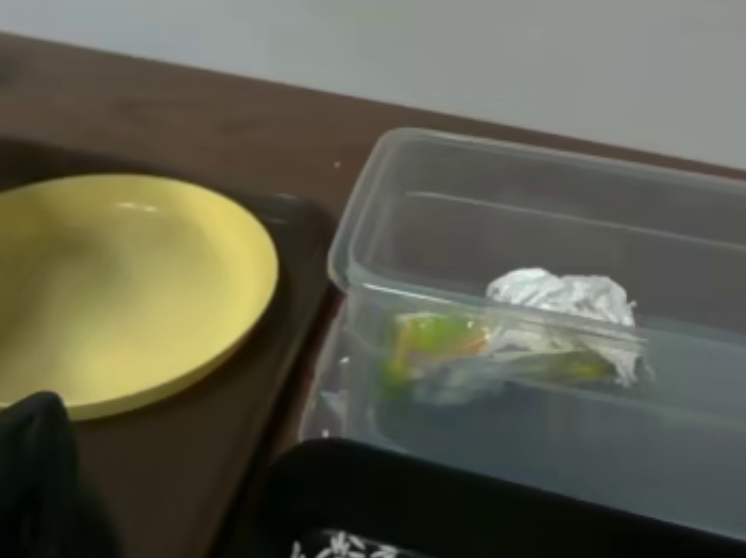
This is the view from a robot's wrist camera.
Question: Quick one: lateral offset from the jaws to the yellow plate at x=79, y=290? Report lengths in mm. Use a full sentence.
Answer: The lateral offset of the yellow plate at x=79, y=290 from the gripper fingertips is 167 mm to the left.

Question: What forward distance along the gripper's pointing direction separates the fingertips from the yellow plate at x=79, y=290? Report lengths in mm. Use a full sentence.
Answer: The along-axis distance from the fingertips to the yellow plate at x=79, y=290 works out to 233 mm.

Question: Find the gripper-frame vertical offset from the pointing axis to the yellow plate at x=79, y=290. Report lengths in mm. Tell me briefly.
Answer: You'd move 121 mm down.

